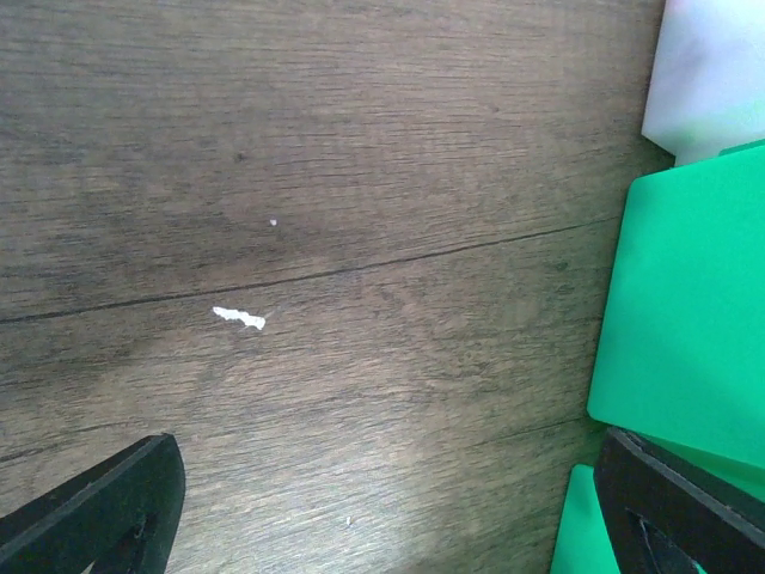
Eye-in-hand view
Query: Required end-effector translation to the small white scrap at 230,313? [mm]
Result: I'd say 45 mm left, 10 mm up and 45 mm forward.
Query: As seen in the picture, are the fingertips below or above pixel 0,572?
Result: The fingertips appear above pixel 0,572 in the picture.
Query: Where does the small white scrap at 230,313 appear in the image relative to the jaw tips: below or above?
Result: The small white scrap at 230,313 appears above the jaw tips in the image.
